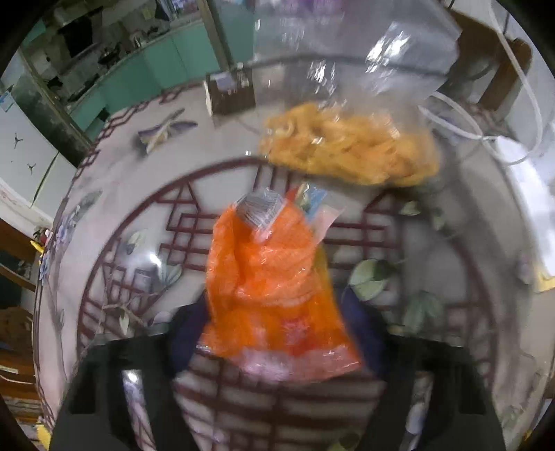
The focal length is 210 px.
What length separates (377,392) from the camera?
0.10 m

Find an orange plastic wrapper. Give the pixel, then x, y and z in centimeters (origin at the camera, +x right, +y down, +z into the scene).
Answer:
(271,278), at (-0.3, 2.1, 9.8)

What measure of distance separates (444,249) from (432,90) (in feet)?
0.40

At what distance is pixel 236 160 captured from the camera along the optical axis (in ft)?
0.65

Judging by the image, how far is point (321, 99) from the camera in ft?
0.44

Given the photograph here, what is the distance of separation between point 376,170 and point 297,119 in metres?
0.07

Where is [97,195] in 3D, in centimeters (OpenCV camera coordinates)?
(-26.6, -5.6, 22.7)

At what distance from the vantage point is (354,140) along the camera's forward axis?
140 mm

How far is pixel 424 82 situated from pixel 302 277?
0.492 feet

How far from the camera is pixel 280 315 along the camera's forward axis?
0.10 m

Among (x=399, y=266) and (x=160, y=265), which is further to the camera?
(x=160, y=265)

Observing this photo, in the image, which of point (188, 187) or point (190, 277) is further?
point (188, 187)

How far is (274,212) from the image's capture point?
9.9cm

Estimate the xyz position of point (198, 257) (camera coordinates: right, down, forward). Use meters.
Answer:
(-0.065, 0.019, 0.163)

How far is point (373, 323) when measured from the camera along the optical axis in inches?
2.97

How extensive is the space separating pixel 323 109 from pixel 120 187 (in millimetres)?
257

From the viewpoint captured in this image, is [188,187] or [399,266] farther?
[188,187]

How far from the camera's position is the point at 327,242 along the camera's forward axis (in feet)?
0.50
